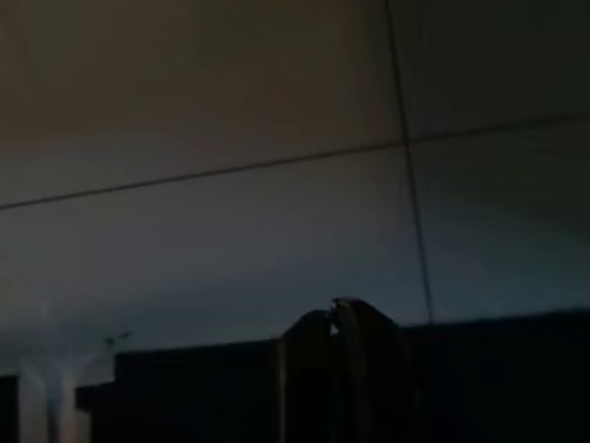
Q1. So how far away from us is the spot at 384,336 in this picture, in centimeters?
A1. 9.4 centimeters

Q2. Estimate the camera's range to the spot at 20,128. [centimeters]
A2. 80.8 centimeters

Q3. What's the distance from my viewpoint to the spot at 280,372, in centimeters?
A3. 8.8 centimeters

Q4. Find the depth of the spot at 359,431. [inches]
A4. 3.0 inches

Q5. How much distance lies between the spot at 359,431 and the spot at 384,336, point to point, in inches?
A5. 0.8 inches

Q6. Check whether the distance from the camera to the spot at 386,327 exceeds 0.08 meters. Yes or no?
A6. Yes

